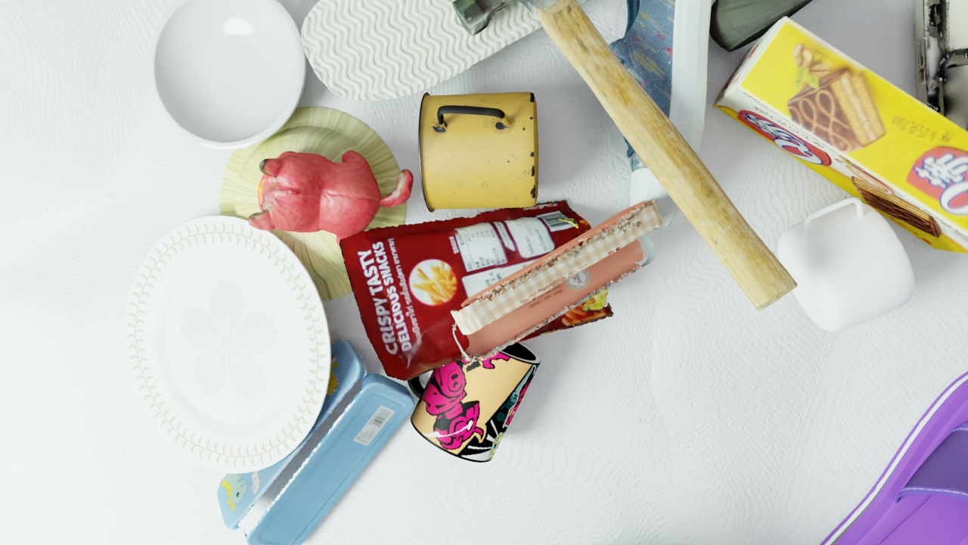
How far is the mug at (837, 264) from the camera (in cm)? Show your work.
Endpoints: (820, 209), (870, 319)
True size ≈ 9.7 cm
Size in pixels = sqrt((870 - 820)^2 + (319 - 209)^2) = 121 px
Focal length ≈ 690 px
Depth = focal length * true size / size in pixels = 690 * 9.7 / 121 = 55.3 cm
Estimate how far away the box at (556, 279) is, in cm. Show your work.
Endpoints: (455, 341), (661, 224)
True size ≈ 18.1 cm
Size in pixels = sqrt((661 - 455)^2 + (341 - 224)^2) = 237 px
Depth = focal length * true size / size in pixels = 690 * 18.1 / 237 = 52.7 cm
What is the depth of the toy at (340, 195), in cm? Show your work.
Endpoints: (259, 168), (411, 189)
True size ≈ 12.7 cm
Size in pixels = sqrt((411 - 259)^2 + (189 - 168)^2) = 153 px
Depth = focal length * true size / size in pixels = 690 * 12.7 / 153 = 57.3 cm
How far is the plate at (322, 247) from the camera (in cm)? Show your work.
Endpoints: (221, 180), (351, 289)
True size ≈ 15.7 cm
Size in pixels = sqrt((351 - 221)^2 + (289 - 180)^2) = 170 px
Depth = focal length * true size / size in pixels = 690 * 15.7 / 170 = 63.7 cm
